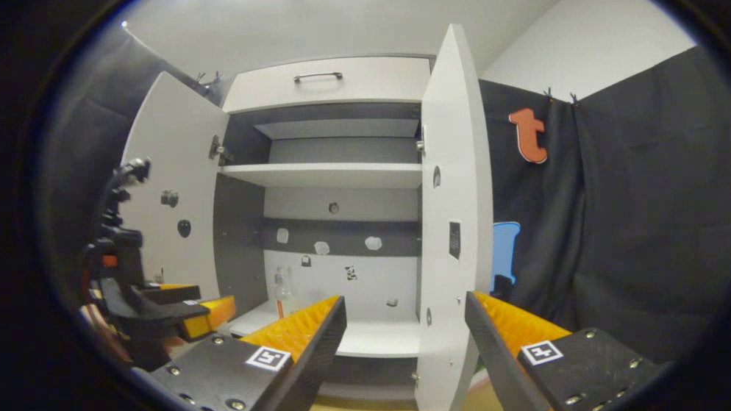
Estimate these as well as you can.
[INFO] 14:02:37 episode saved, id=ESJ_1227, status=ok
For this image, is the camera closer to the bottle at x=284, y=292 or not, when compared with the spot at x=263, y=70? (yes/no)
no

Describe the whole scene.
A white cabinet with a drawer on top stands with both doors open, showing mostly empty shelves with a clear bottle at the lower left. Black and orange grippers reach in from the bottom of the view. Dark curtains hang on both sides, with a red letter t and a blue shape on the right.

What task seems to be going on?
The robot seems to be working at an open cabinet, perhaps opening or closing its doors.

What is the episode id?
The episode id is ESJ_1227.

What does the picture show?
A wide-angle view of an open white cabinet with robot grippers in front of it.

